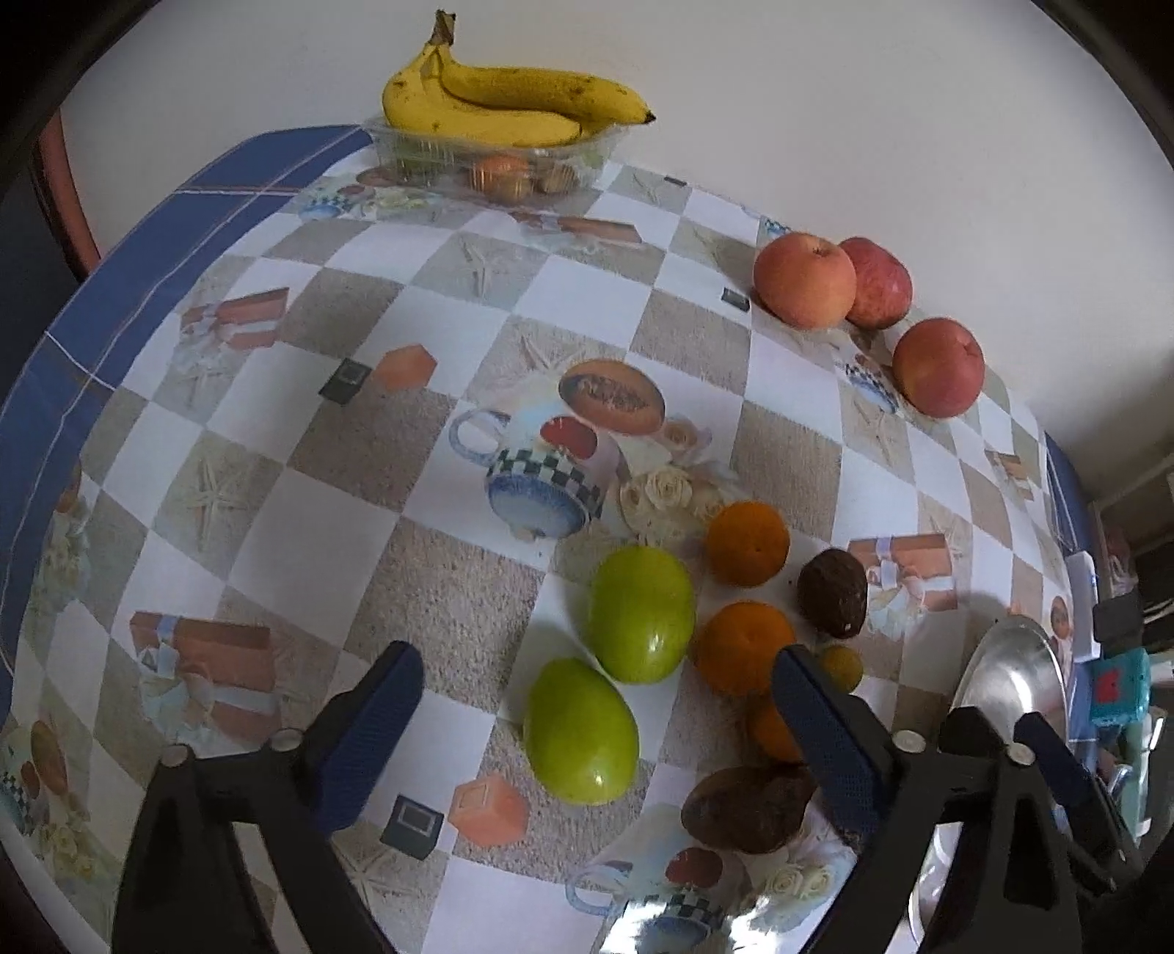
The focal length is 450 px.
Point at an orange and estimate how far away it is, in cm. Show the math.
Location: (748, 541)
Edges: (747, 500), (747, 586)
Size in the image = 586 − 500 = 86 px
Real size ≈ 3.6 cm
Depth = focal length × real size / size in the image = 450 × 3.6 / 86 = 18.8 cm
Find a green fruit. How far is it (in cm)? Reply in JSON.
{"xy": [580, 737], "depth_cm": 13.0}
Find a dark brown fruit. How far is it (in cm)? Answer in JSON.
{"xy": [833, 588], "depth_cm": 17.5}
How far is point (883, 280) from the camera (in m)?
0.254
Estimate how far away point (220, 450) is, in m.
0.166
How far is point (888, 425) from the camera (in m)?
0.252
